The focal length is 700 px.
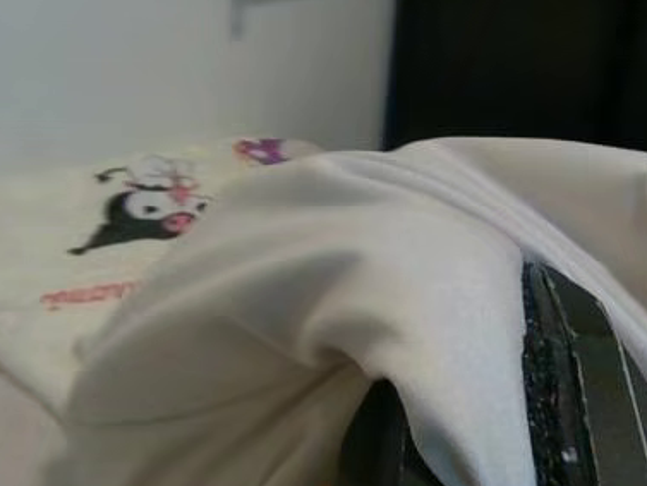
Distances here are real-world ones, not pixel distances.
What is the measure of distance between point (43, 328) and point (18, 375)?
51 mm

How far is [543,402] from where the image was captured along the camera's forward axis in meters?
0.073

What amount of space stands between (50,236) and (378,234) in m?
0.835

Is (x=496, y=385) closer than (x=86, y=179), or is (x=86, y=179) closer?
(x=496, y=385)

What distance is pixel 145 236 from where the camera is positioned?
2.915 ft

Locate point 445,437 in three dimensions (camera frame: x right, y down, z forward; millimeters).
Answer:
(12, 18, 67)

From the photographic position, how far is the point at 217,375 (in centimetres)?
12.1

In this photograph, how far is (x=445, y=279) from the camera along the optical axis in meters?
0.083

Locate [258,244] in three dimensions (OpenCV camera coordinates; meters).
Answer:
(-0.010, 0.000, 0.118)

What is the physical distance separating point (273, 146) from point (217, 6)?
0.238 m

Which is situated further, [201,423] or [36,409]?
[36,409]

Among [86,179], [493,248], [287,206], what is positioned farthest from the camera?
[86,179]

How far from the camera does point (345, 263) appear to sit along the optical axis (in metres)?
0.093

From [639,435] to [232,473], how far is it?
0.253 feet

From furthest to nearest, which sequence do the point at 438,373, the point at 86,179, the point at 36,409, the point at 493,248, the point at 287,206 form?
the point at 86,179 > the point at 36,409 > the point at 287,206 > the point at 493,248 > the point at 438,373

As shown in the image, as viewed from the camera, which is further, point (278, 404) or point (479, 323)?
point (278, 404)

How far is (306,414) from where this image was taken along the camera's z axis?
0.343 feet

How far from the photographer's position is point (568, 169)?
0.122m

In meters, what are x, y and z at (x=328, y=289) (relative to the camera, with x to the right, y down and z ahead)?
(0.001, 0.006, 0.095)

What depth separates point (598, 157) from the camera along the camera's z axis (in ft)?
0.397

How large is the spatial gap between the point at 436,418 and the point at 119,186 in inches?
36.67

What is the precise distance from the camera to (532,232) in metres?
0.107

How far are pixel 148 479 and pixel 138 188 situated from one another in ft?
2.802
